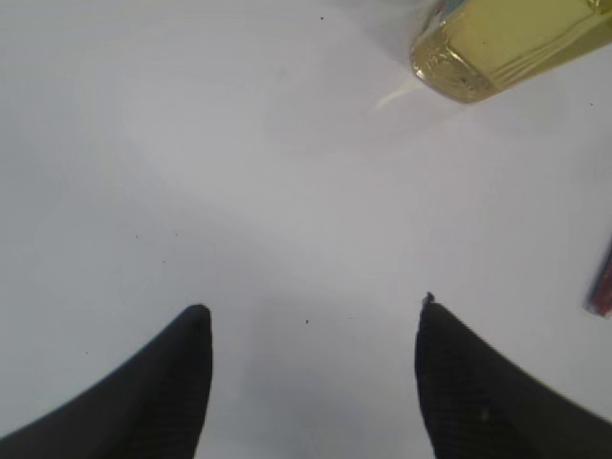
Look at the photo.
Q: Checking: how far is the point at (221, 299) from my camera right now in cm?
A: Around 28.4 cm.
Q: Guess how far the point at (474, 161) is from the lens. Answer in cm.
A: Around 30.9 cm.
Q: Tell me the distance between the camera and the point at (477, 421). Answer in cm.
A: Around 8.4 cm.
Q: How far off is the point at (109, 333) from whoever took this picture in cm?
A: Around 27.5 cm.
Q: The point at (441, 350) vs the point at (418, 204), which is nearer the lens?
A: The point at (441, 350).
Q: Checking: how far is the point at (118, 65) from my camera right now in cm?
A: Around 27.8 cm.
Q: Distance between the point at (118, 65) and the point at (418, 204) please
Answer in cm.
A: Around 20.1 cm.
